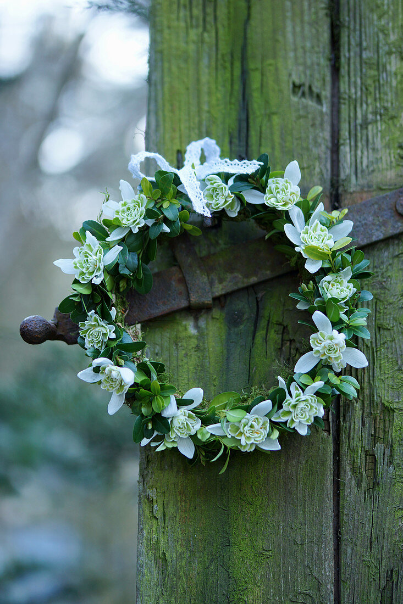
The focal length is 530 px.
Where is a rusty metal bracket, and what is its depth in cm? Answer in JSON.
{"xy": [193, 273], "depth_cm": 30.5}
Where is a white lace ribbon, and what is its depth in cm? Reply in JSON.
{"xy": [196, 168], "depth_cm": 29.7}
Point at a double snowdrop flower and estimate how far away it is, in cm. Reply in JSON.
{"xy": [250, 429], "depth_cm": 26.4}
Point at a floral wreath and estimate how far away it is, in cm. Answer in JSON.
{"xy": [128, 269], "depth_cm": 28.4}
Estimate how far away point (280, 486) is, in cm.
29.2
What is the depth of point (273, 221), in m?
0.299
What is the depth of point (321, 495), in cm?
29.1
